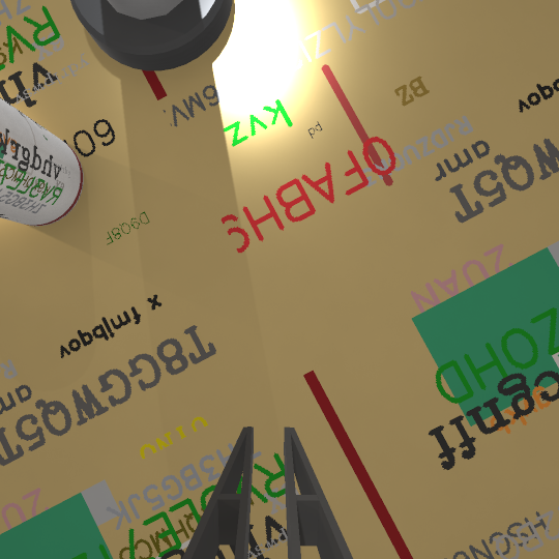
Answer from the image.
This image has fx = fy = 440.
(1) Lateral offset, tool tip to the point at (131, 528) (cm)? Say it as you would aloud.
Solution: Left by eight centimetres.
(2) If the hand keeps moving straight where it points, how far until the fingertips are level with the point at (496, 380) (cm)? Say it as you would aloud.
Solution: Eleven centimetres.
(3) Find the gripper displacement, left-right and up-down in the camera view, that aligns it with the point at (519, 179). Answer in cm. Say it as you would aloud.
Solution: Right by fourteen centimetres, up by six centimetres.
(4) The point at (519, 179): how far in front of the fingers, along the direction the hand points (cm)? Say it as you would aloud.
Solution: Fifteen centimetres.
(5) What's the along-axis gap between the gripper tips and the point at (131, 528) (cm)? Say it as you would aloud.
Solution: Ten centimetres.
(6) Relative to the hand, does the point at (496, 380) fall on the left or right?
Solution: Right.
